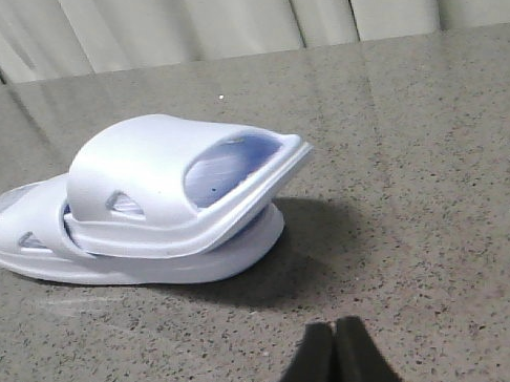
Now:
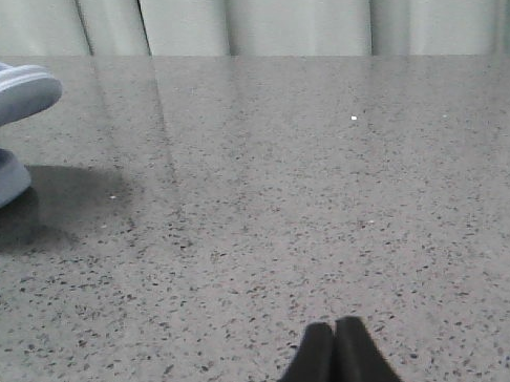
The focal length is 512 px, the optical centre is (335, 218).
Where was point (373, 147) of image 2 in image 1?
out of view
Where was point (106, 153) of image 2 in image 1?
[341, 181]
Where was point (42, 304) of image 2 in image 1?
hidden
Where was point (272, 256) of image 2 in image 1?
out of view
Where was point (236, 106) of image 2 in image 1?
[460, 106]
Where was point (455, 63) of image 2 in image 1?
out of view
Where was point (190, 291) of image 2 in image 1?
[456, 377]
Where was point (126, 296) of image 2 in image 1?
hidden
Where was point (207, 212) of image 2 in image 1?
[454, 265]
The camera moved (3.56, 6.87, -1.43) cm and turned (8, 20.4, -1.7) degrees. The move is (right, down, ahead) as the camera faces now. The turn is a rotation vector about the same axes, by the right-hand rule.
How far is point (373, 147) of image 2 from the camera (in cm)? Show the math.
In image 1: out of view, so can't triangulate
Depth by eye ~ 36.6 cm
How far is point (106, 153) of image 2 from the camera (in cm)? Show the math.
In image 1: (341, 181)
Lens distortion: small
Without the rotation = (341, 181) rotated by (-8, -20.4, 1.7) degrees = (151, 251)
Disparity in y = 251 - 153 = 98 px
Pixels from centre = 251 - 218 = 33 px
Depth = (focal length * move down - pixels from centre * move ahead) / disparity = (512 * 6.87 - 33 * (-1.43)) / 98 = (3517.44 - (-47.19)) / 98 = 3564.63 / 98 = 36.4 cm
